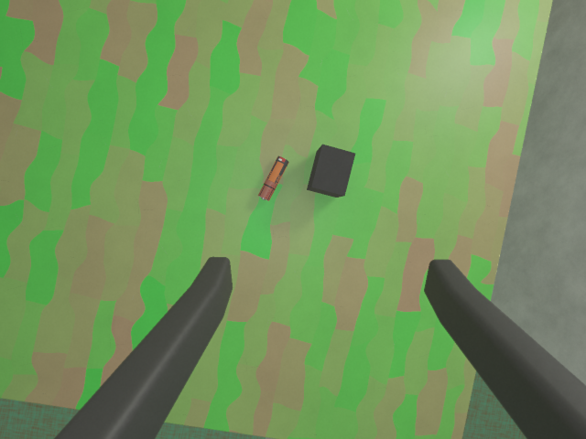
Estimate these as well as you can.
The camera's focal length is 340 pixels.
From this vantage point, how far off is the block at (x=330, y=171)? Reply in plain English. 35.0 cm or so.
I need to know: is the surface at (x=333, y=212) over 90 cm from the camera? No.
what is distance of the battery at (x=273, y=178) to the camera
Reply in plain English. Estimated at 37.2 cm.
